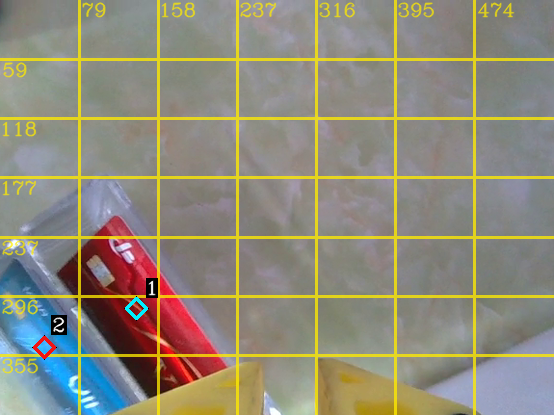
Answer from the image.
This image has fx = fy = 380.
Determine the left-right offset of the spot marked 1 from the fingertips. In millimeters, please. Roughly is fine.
52 millimetres to the left
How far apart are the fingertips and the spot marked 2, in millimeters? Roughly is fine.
About 99 millimetres
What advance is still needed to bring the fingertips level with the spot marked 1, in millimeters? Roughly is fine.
About 36 millimetres
